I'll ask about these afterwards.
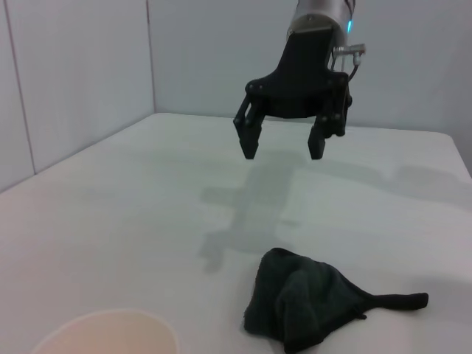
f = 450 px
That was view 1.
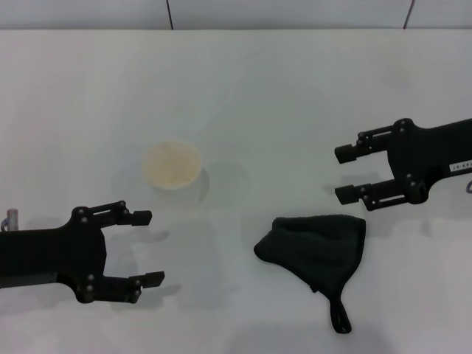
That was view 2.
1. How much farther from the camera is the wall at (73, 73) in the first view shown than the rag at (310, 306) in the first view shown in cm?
35.2cm
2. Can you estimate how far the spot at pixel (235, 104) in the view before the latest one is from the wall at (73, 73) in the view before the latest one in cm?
33.6cm
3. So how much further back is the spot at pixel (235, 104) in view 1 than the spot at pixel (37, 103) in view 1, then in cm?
29.0cm
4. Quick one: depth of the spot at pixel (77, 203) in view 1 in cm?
55.7cm
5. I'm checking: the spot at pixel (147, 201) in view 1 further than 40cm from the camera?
yes
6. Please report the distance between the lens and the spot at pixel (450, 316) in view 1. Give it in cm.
37.0cm
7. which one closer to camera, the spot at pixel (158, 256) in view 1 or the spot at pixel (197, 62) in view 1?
the spot at pixel (158, 256) in view 1
